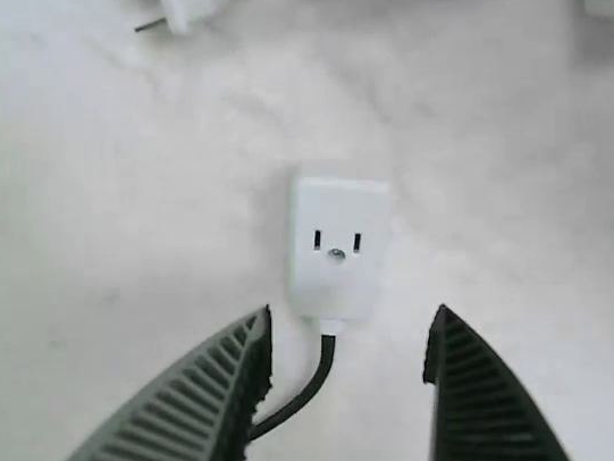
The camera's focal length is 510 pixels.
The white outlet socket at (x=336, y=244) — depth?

0.162 m

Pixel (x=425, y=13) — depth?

0.149 m

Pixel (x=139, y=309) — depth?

0.185 m

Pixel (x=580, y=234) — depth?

0.172 m

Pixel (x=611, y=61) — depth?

0.153 m

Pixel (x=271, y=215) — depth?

0.171 m

